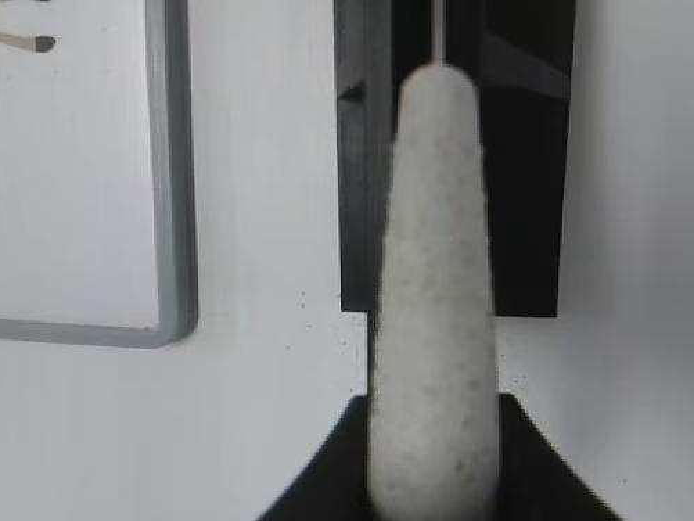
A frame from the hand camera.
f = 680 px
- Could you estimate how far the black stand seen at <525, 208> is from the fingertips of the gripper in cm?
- 13.7 centimeters.
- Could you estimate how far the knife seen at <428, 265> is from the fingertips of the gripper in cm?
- 3.9 centimeters.
